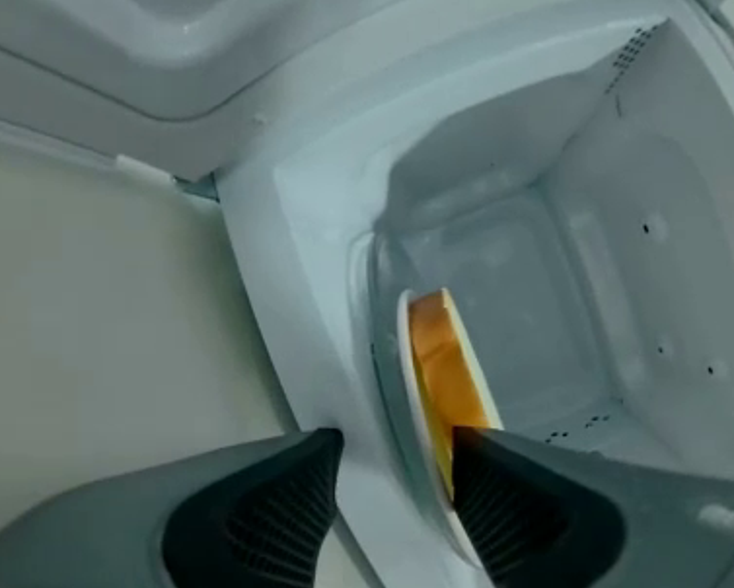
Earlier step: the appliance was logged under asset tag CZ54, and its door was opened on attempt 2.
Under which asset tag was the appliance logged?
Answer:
The appliance was logged under asset tag CZ54.
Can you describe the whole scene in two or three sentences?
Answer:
A gripper with two dark-tipped fingers is reaching toward an open white, box-like compartment that looks like a microwave. A pale dish carrying a yellow-orange item sits at the near side of the cavity. A plain pale surface fills the area to the left.
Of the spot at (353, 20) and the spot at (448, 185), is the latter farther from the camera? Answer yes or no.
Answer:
yes
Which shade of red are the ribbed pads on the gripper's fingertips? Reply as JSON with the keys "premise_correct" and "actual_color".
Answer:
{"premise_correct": false, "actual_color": "black"}
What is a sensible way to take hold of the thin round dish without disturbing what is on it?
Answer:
Pinch it gently by its rim and keep it level as it moves, so that nothing slides off.
